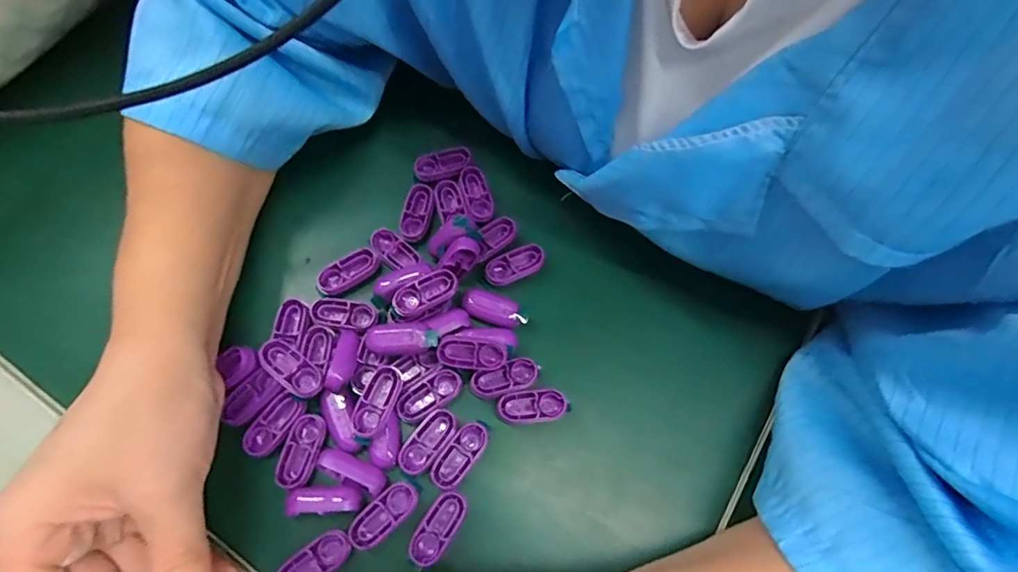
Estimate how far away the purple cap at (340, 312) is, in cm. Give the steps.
Endpoints: (310, 308), (378, 318)
Real size ≈ 3.6 cm
Apparent size = √((378 − 310)² + (318 − 308)²) = 69 px
Focal length ≈ 510 px
Distance from the camera = focal length × real size ÷ apparent size = 510 × 3.6 ÷ 69 = 26.6 cm
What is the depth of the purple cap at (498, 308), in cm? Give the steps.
Endpoints: (462, 298), (527, 321)
Real size ≈ 3.7 cm
Apparent size = √((527 − 462)² + (321 − 298)²) = 69 px
Distance from the camera = focal length × real size ÷ apparent size = 510 × 3.7 ÷ 69 = 27.3 cm
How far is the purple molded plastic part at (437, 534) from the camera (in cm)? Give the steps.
Endpoints: (458, 492), (415, 565)
Real size ≈ 3.8 cm
Apparent size = √((458 − 415)² + (565 − 492)²) = 85 px
Distance from the camera = focal length × real size ÷ apparent size = 510 × 3.8 ÷ 85 = 22.8 cm
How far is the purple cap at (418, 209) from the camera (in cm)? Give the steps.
Endpoints: (426, 184), (408, 242)
Real size ≈ 3.4 cm
Apparent size = √((426 − 408)² + (242 − 184)²) = 61 px
Distance from the camera = focal length × real size ÷ apparent size = 510 × 3.4 ÷ 61 = 28.4 cm
